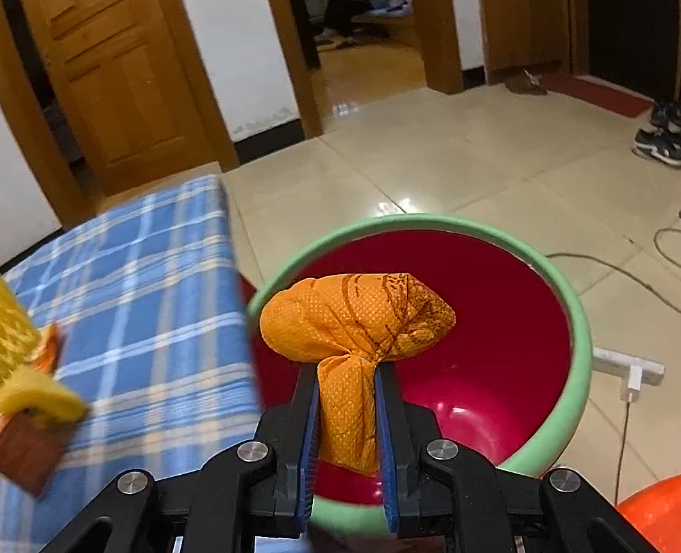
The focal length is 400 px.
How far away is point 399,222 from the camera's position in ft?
1.059

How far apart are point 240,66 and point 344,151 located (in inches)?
24.99

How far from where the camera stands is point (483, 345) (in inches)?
14.29

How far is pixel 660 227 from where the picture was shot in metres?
0.939

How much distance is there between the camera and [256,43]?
1.548 meters

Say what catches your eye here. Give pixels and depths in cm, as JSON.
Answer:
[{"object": "green-rimmed red bin", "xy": [574, 348], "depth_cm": 18.6}]

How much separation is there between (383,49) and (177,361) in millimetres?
3881

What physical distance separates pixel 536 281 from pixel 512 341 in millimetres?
86

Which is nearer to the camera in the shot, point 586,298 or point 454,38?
point 586,298

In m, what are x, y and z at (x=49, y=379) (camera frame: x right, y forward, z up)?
(-0.202, 0.213, -0.071)

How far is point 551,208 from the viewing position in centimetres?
112.6

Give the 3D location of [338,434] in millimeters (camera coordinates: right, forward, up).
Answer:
(-1, 106, -45)

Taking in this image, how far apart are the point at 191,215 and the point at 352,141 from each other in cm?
154.3

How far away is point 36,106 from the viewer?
1.410 m

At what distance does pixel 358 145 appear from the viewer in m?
1.749

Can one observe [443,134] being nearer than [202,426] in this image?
No

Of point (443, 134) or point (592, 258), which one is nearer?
point (592, 258)

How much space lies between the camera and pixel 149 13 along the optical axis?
4.673 ft
